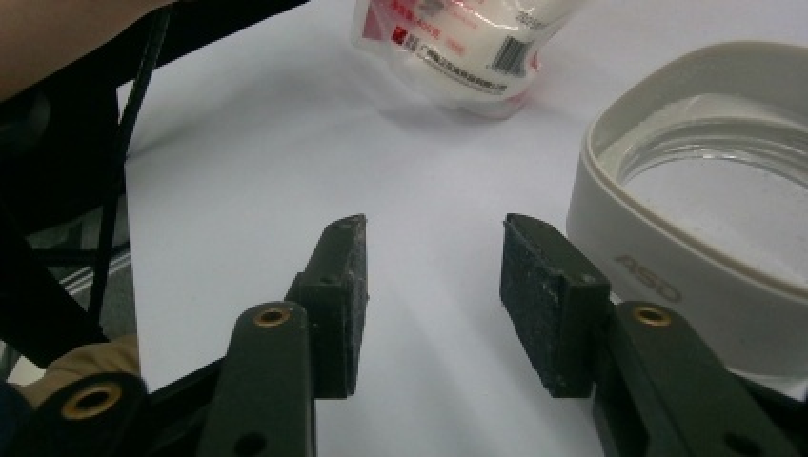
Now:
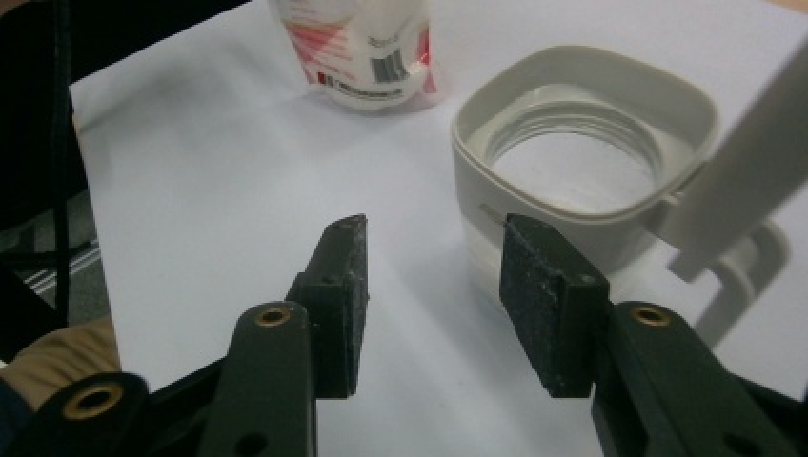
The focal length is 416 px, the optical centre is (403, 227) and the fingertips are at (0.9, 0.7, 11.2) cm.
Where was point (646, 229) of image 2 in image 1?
out of view
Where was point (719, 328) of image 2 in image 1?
out of view
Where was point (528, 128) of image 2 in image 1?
[666, 151]
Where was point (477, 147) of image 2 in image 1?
[608, 165]
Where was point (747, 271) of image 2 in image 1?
out of view
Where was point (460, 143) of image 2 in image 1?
[591, 158]
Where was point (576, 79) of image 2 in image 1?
[744, 88]
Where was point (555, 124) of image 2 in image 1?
[703, 148]
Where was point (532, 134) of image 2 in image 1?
[670, 158]
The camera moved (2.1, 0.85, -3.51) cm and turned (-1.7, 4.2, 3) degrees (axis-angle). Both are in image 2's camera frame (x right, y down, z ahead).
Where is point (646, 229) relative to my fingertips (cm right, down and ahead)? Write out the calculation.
Match in image 1: out of view, so can't triangulate
Depth ≈ 12.2 cm
Right of the camera = (x - centre x) * depth / focal length = (646 - 403) * 12.2 / 416 = 7.1 cm
Down from the camera = (y - centre y) * depth / focal length = (229 - 227) * 12.2 / 416 = 0.1 cm
Offset = (right, down, depth) - fingertips = (7.1, 0.1, 12.2) - (0.9, 0.7, 11.2) = (6.2, -0.6, 1.0) cm
Between the fingers? no
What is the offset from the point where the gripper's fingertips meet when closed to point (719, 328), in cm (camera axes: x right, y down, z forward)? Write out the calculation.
Match in image 1: out of view, so can't triangulate
Depth ≈ 13.2 cm
Right of the camera ≈ 10.2 cm
Down from the camera ≈ 3.2 cm
Offset = (right, down, depth) - fingertips = (10.2, 3.2, 13.2) - (0.9, 0.7, 11.2) = (9.3, 2.5, 2.0) cm
Between the fingers? no
